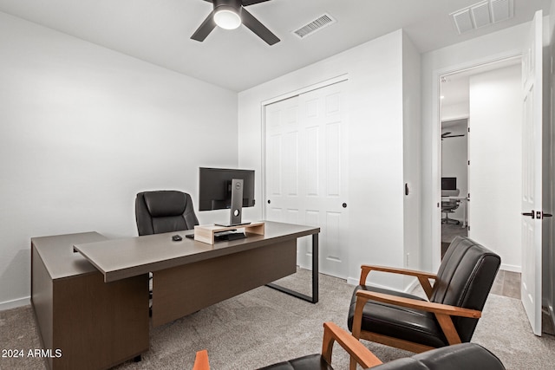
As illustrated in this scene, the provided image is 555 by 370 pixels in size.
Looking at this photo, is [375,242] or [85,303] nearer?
[85,303]

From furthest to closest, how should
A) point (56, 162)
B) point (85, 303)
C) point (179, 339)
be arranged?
point (56, 162)
point (179, 339)
point (85, 303)

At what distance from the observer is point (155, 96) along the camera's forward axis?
3.60 metres

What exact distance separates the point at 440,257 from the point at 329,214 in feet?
4.59

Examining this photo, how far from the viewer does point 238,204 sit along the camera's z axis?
83.6 inches

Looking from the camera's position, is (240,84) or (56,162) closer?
(56,162)

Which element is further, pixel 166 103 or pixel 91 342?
pixel 166 103

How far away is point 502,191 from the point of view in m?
3.71

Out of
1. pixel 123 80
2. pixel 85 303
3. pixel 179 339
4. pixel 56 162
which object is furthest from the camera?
pixel 123 80

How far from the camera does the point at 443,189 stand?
7.77 metres

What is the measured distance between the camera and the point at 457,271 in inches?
61.1

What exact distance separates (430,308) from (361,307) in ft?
1.16

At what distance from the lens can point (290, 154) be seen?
3963 millimetres

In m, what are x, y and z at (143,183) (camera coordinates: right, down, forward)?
(-1.72, -0.02, 3.48)

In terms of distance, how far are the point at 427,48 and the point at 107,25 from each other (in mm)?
3516

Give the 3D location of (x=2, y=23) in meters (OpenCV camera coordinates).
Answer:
(-2.57, -1.50, 2.53)

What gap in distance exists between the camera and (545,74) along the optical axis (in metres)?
2.56

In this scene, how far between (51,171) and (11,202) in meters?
0.42

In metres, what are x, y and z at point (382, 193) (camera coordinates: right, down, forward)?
(1.14, 0.09, 2.94)

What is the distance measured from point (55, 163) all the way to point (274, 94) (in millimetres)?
2862

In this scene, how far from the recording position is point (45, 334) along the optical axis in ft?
5.52

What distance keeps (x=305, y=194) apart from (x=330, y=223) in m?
0.55

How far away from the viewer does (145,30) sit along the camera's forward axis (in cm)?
281
